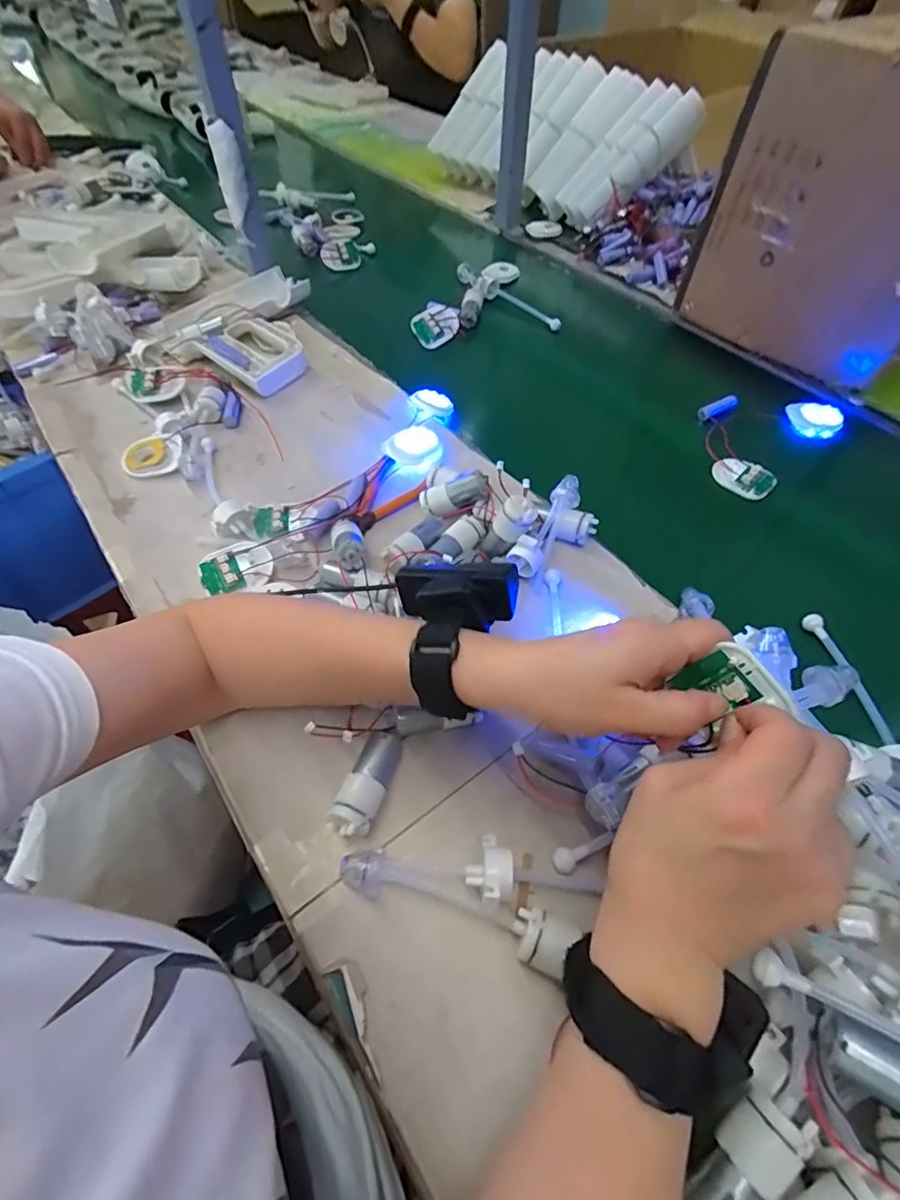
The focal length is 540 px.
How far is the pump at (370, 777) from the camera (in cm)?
34.0
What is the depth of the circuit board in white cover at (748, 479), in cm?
54.5
